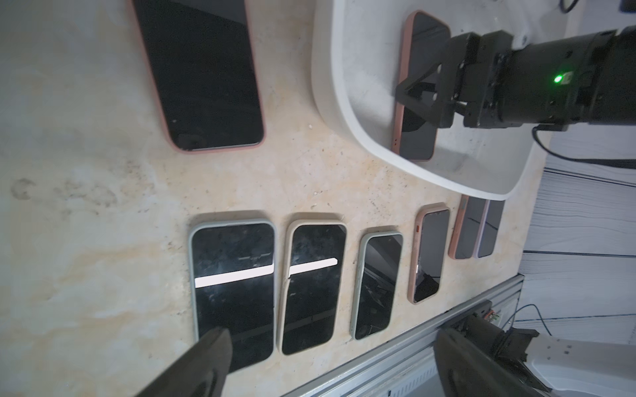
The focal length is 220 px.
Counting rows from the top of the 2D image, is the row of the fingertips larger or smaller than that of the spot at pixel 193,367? smaller
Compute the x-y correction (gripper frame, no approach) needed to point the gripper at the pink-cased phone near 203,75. left: 9.0 centimetres; up: 9.6 centimetres
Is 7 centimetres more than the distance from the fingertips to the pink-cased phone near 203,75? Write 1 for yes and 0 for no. 0
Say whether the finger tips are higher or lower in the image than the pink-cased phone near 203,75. lower
